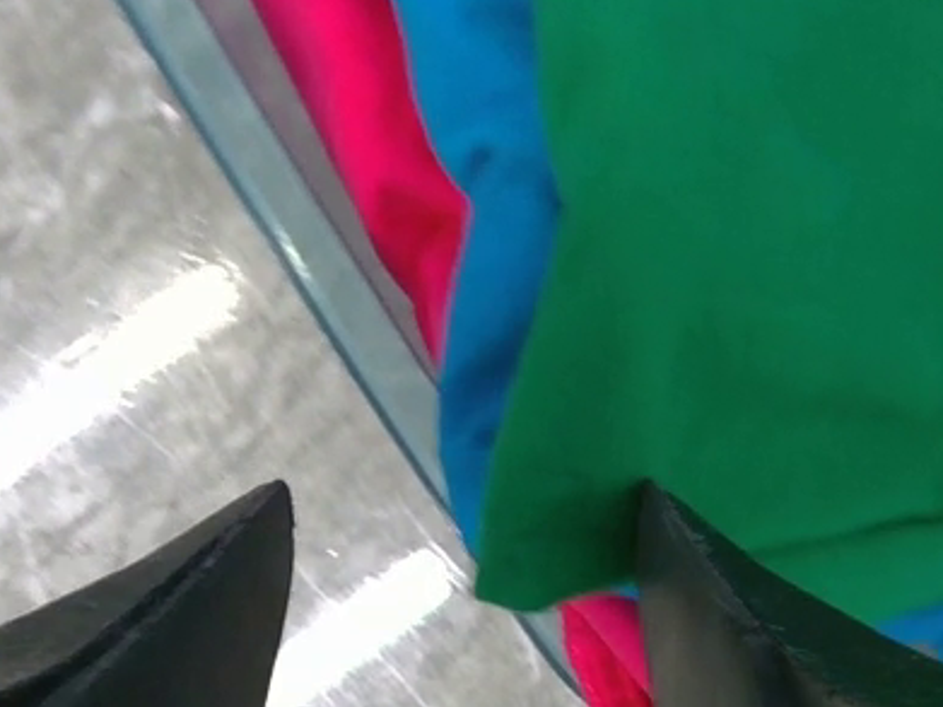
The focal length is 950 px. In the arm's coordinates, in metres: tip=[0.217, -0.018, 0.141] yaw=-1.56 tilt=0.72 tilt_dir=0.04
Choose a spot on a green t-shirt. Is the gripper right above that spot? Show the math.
Green t-shirt: at (862, 182)
Going straight down, the gripper lands at: (466, 489)
Gap right in the image ≈ 0.065 m
Gap up in the image ≈ 0.050 m
Image right, in the arm's axes = (cos(yaw), sin(yaw)) = (cos(-1.56), sin(-1.56)) = (0.011, -1.000)
Image up, in the arm's axes = (-sin(yaw), cos(yaw)) = (1.000, 0.011)
Move = gap right * image right + gap up * image up = 0.065 * (0.011, -1.000) + 0.050 * (1.000, 0.011) = (0.051, -0.064) m
Target = tip + move = (0.217, -0.018) + (0.051, -0.064) = (0.268, -0.082) m
Distance to move = sqrt(0.051^2 + (-0.064)^2) = 0.082 m
Lined up (within 0.02 m)? 0.082 >= 0.02, so no
